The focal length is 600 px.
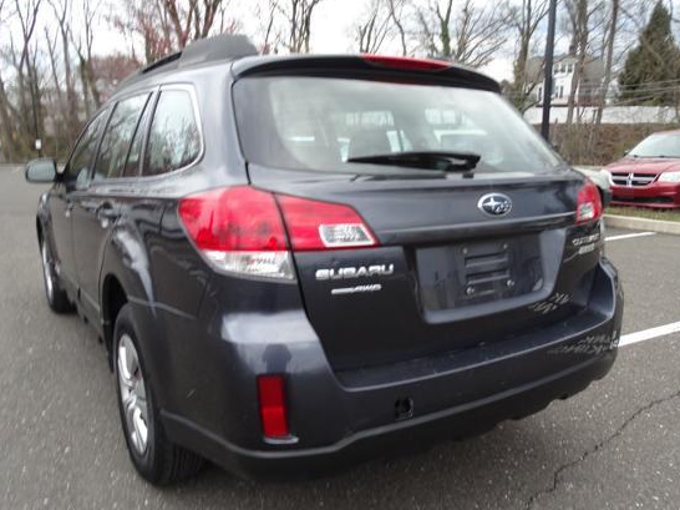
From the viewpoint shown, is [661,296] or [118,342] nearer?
[118,342]

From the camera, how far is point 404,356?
195 cm

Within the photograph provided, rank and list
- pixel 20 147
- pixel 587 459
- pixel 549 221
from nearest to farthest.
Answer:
pixel 549 221
pixel 587 459
pixel 20 147

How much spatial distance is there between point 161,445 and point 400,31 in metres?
33.5

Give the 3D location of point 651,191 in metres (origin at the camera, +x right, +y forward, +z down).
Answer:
(5.17, 9.90, -1.05)

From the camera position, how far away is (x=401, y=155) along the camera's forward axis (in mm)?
2113

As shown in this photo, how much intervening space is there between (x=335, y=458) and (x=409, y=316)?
49cm

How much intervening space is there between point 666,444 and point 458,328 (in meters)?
1.54

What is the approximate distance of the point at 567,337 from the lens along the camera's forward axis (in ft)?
7.36

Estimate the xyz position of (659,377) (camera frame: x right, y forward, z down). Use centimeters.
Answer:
(192, 359, 73)

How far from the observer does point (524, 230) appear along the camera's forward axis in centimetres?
215

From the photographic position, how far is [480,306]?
6.78 feet

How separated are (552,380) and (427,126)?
1077 millimetres

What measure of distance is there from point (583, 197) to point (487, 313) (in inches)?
29.0

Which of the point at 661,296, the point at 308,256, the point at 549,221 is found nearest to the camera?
the point at 308,256

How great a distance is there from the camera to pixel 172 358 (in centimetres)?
202

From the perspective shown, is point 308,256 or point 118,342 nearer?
point 308,256

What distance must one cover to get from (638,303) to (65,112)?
48.1m

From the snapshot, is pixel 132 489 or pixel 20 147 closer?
pixel 132 489

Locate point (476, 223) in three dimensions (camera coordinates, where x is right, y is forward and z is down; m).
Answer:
(0.46, 2.01, -0.11)

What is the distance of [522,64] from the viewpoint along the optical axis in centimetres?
2834

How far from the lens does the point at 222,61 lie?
2284 mm

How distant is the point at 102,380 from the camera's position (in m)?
3.57
